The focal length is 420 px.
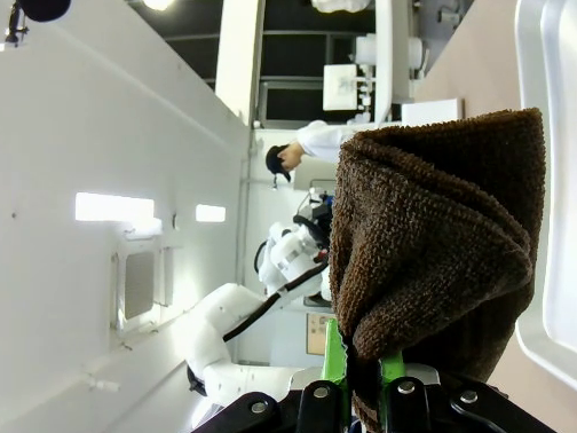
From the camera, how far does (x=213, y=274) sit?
4.878 m

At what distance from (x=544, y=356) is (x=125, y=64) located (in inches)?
118.30

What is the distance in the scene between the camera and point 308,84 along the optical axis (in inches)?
233.36

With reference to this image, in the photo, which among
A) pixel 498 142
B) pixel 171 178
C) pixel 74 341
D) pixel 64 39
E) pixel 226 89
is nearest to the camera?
pixel 498 142

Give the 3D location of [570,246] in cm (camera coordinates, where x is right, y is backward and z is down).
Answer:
(24.1, -30.1, 2.5)

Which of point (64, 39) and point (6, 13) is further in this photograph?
point (64, 39)

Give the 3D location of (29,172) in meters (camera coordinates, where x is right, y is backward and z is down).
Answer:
(-1.314, -1.835, -0.228)

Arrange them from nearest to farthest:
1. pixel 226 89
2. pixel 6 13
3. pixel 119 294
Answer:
pixel 6 13, pixel 119 294, pixel 226 89

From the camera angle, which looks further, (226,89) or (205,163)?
(226,89)

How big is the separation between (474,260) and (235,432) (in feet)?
0.249

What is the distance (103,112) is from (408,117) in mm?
2315

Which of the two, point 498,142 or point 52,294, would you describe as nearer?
point 498,142

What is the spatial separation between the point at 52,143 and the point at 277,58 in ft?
14.748

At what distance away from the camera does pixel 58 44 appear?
1.935m

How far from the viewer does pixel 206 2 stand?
18.182ft

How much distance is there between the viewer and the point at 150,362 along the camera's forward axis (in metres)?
3.238

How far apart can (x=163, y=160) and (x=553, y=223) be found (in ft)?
11.214

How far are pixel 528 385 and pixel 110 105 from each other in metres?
2.783

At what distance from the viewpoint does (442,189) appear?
4.18 inches

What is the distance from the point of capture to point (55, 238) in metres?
2.082

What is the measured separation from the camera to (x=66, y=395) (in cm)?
209.4

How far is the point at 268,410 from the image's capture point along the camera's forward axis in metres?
0.094

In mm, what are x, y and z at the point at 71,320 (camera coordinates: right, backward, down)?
(-1294, -2216, 617)
